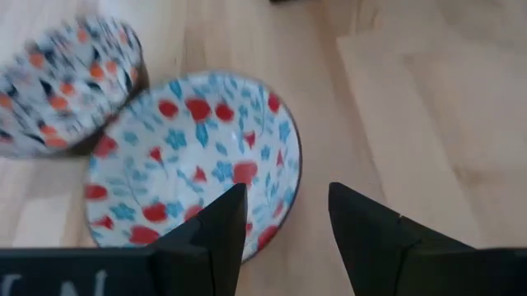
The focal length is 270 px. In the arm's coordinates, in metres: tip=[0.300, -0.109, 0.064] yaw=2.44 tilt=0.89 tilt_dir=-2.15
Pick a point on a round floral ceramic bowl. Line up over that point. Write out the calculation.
Round floral ceramic bowl: at (202, 136)
Going straight down, the gripper lands at: (293, 210)
Error right in the image ≈ -0.063 m
Error up in the image ≈ 0.064 m
Image right, in the arm's axes = (cos(yaw), sin(yaw)) = (cos(2.44), sin(2.44)) = (-0.764, 0.645)
Image up, in the arm's axes = (-sin(yaw), cos(yaw)) = (-0.645, -0.764)
Move = error right · image right + error up · image up = -0.063 · (-0.764, 0.645) + 0.064 · (-0.645, -0.764) = (0.007, -0.090) m
Target = tip + move = (0.300, -0.109) + (0.007, -0.090) = (0.307, -0.199) m
Length of the move = √(0.007² + (-0.090)²) = 0.090 m
Already lined up (within 0.02 m)? 0.090 ≥ 0.02, so no
